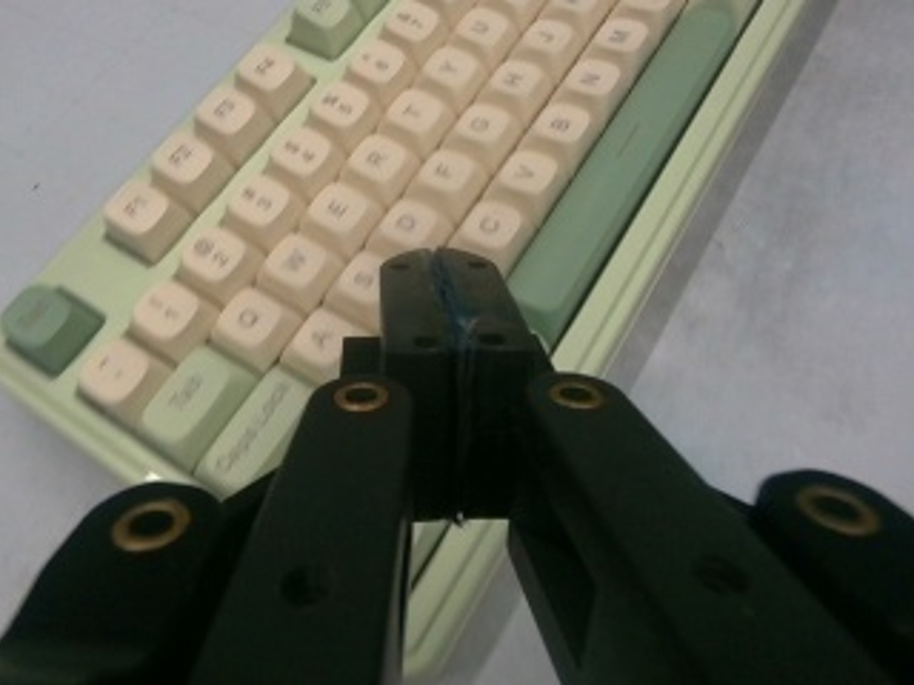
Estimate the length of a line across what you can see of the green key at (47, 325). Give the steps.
Real size ≈ 2.0 cm
Edge pixels: (22, 359), (72, 293)
Size in the image = sqrt((72 - 22)^2 + (359 - 293)^2) = 83 px
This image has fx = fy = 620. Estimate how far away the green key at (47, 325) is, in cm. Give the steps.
Distance from the camera = focal length * real size / size in the image = 620 * 2.0 / 83 = 14.9 cm
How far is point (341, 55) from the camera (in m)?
0.19
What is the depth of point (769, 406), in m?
0.16
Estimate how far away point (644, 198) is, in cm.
16.7
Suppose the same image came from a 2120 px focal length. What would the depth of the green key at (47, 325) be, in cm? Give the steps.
Distance from the camera = focal length * real size / size in the image = 2120 * 2.0 / 83 = 51.1 cm
